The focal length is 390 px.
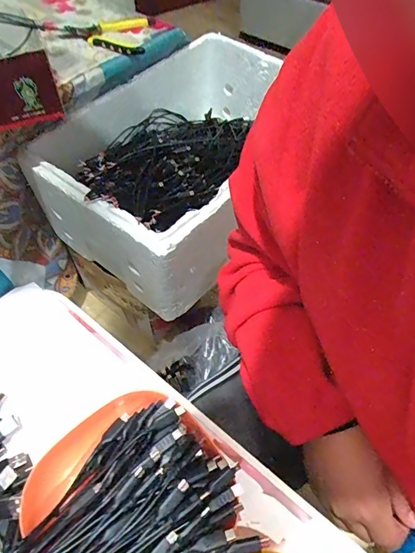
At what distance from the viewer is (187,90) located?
0.87 metres

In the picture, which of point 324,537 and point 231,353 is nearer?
point 324,537

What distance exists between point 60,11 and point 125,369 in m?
0.69

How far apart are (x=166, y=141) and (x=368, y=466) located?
0.56m

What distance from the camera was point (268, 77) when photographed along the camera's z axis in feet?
2.76

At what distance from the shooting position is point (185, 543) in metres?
0.26

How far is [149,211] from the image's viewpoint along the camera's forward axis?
1.872ft

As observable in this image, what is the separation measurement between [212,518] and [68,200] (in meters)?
0.49

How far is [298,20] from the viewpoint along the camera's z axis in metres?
1.55

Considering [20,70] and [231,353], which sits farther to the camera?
[231,353]

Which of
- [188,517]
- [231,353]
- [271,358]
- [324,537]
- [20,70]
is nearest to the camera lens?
[188,517]

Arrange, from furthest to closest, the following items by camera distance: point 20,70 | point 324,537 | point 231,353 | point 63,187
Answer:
1. point 231,353
2. point 63,187
3. point 20,70
4. point 324,537

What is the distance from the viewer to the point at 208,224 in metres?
0.58

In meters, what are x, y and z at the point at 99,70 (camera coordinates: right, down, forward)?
(-0.179, -0.340, 0.641)

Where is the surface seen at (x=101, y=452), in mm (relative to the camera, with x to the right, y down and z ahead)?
(-85, 141, 311)

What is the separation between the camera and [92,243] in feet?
2.22

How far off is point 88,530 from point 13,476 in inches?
3.03

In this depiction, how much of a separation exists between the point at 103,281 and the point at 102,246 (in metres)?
0.16

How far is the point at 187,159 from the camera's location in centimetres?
65.5

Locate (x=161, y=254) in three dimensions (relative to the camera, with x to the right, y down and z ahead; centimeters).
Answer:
(-6.4, -3.0, 53.8)

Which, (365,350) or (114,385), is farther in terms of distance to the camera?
(114,385)

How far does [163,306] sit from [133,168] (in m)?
0.23

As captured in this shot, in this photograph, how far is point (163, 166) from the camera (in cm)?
62.4
